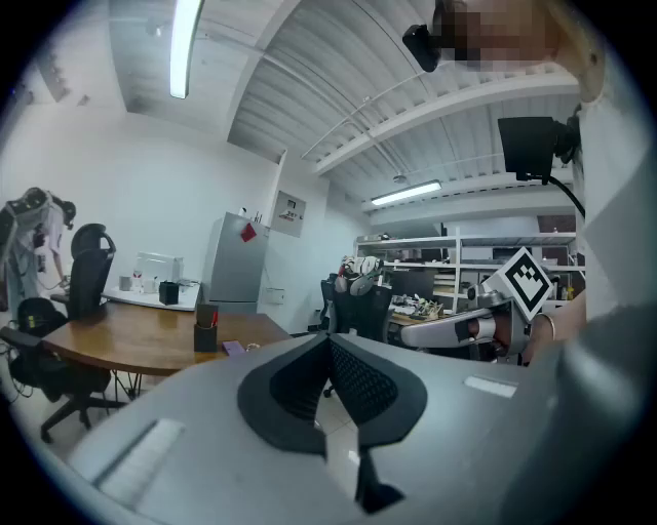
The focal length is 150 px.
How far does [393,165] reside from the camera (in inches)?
73.57

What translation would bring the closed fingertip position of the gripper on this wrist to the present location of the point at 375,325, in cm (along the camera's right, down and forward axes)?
(36.6, 47.6, 106.3)

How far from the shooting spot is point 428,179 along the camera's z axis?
7.580ft

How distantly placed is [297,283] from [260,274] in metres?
0.767

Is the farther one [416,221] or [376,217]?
[376,217]

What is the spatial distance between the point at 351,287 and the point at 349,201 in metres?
2.710

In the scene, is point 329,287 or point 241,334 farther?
point 329,287

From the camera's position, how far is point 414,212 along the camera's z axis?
309.7 centimetres

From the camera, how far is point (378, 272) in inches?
44.03

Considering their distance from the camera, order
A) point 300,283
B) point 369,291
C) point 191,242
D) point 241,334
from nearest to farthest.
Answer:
point 241,334 < point 369,291 < point 191,242 < point 300,283

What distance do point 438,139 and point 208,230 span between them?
311.9 cm

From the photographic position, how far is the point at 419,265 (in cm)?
230.7

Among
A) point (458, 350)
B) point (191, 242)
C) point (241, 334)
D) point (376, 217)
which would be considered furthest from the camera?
point (376, 217)

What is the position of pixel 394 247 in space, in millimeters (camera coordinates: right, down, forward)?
(1338, -260, 3012)

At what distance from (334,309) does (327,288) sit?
88.1 centimetres

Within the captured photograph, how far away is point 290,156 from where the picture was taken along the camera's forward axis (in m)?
2.124

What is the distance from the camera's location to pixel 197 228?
1489 mm

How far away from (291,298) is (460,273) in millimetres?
2553

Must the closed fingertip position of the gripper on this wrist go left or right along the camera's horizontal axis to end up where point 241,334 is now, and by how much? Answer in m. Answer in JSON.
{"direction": "left", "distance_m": 0.414}

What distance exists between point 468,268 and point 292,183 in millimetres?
2871

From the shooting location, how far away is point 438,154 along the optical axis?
5.545ft

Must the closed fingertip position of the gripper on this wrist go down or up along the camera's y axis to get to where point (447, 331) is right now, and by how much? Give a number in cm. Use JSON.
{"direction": "down", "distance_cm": 2.0}

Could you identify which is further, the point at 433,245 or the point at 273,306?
the point at 433,245

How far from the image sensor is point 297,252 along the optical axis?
7.444ft

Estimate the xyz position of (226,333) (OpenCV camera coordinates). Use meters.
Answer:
(-0.469, 0.337, 0.596)

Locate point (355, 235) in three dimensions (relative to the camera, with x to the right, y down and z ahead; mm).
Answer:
(605, -569, 3451)

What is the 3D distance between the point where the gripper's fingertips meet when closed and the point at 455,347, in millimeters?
129
